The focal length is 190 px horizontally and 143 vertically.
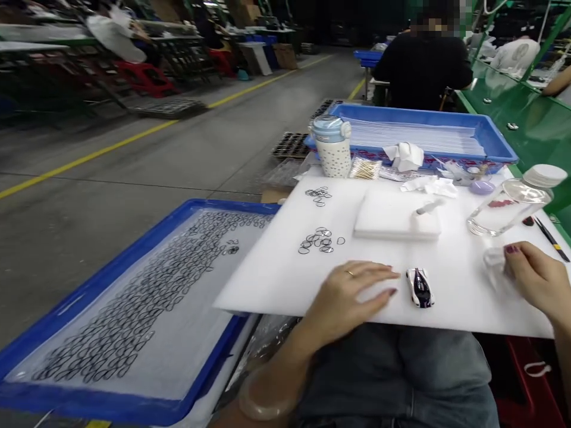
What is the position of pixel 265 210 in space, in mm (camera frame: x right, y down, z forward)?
(-55, -13, 693)

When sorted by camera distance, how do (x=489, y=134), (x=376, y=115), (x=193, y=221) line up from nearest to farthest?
(x=489, y=134) → (x=376, y=115) → (x=193, y=221)

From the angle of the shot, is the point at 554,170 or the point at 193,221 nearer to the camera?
the point at 554,170

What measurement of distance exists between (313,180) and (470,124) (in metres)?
0.64

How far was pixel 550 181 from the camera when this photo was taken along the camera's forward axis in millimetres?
117

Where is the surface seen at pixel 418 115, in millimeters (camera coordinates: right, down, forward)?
(438, -476, 553)

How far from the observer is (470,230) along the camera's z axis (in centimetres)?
25.6

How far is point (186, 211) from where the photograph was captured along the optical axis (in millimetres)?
809

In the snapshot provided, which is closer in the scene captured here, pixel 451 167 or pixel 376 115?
pixel 451 167

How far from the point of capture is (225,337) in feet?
1.48

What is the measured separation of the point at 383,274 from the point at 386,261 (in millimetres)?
74

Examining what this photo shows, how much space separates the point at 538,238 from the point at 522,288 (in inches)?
7.99

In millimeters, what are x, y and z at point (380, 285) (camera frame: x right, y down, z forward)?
(107, 118, 208)

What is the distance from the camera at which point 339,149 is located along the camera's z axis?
0.41 metres

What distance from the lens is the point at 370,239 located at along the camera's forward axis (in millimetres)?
322

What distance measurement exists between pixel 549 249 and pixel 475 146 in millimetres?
490

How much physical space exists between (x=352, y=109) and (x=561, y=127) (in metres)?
1.67

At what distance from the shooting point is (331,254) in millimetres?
324

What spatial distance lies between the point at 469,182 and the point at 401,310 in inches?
16.72

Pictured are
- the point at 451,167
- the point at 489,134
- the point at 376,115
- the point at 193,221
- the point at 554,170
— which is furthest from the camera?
the point at 193,221

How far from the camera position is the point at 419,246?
0.28 meters

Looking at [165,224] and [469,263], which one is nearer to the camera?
[469,263]

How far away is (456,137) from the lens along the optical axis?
479 mm
